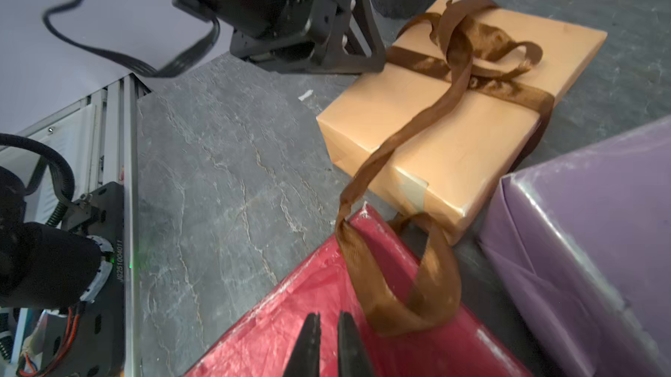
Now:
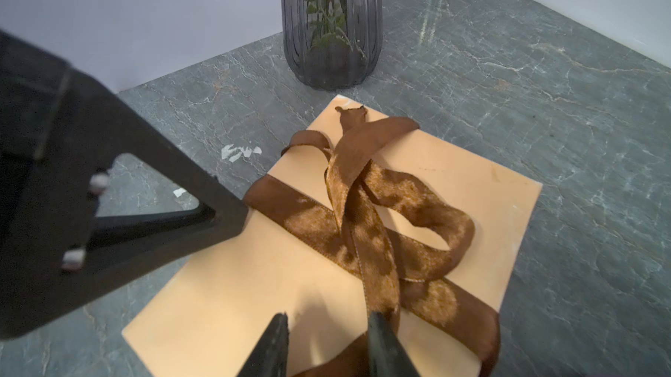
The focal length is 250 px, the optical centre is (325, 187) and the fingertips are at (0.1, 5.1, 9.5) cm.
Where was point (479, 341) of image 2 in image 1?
[539, 106]
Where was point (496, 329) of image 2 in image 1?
[552, 103]
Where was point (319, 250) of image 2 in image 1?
[433, 76]
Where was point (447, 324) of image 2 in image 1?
[516, 99]
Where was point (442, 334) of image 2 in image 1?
[512, 102]
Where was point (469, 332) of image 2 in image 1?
[532, 102]
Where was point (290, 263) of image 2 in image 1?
[417, 85]
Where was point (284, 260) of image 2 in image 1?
[413, 84]
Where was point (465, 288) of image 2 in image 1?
[531, 85]
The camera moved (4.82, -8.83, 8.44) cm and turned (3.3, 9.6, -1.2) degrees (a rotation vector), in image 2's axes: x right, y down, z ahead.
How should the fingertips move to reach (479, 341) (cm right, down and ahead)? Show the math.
Match in image 1: (539, 106)
Lens distortion: small, but non-square pixels can throw off triangulation
Depth ≈ 9.0 cm
Right of the camera ≈ 5.6 cm
Down from the camera ≈ 5.2 cm
Offset = (right, down, depth) − fingertips = (5.6, 5.2, 9.0) − (0.1, 5.1, 9.5) = (5.5, 0.1, -0.5) cm
Between the fingers? no
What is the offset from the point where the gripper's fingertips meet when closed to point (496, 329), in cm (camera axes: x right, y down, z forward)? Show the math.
Match in image 1: (552, 103)
Lens distortion: small, but non-square pixels can throw off triangulation
Depth ≈ 9.3 cm
Right of the camera ≈ 6.4 cm
Down from the camera ≈ 5.0 cm
Offset = (right, down, depth) − fingertips = (6.4, 5.0, 9.3) − (0.1, 5.1, 9.5) = (6.3, -0.1, -0.2) cm
Between the fingers? no
